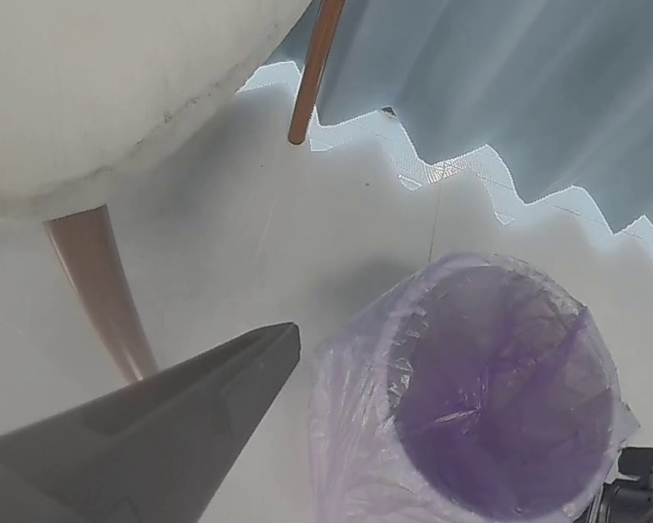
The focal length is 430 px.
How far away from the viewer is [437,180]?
2.418 ft

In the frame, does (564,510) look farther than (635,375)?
No

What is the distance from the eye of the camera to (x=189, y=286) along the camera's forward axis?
0.571m

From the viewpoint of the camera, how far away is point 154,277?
56.6 centimetres

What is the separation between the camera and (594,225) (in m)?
0.793

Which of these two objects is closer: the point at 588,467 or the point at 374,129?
the point at 588,467

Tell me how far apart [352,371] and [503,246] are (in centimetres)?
39.9

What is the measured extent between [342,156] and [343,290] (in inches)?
8.90

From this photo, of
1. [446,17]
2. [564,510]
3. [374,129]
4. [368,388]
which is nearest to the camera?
[564,510]

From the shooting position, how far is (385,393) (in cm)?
39.2

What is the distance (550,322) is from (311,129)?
0.481m

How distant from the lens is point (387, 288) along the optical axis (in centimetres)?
62.9

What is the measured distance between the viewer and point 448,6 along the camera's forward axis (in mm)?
518

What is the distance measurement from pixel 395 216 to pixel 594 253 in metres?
0.425

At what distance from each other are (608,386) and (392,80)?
0.526m

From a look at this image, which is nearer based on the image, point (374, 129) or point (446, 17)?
point (446, 17)

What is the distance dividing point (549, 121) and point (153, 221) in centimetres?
61.5

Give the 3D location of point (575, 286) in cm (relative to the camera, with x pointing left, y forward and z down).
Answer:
(-43.6, 71.3, 6.8)

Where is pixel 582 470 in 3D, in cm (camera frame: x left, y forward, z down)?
(-20.9, 35.1, 20.7)

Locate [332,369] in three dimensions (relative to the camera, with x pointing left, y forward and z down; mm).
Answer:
(-4, 523, 123)

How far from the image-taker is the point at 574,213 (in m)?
0.794

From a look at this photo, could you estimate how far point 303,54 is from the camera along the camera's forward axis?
703 mm

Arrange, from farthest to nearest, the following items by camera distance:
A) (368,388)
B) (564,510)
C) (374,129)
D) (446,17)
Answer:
(374,129) → (446,17) → (368,388) → (564,510)
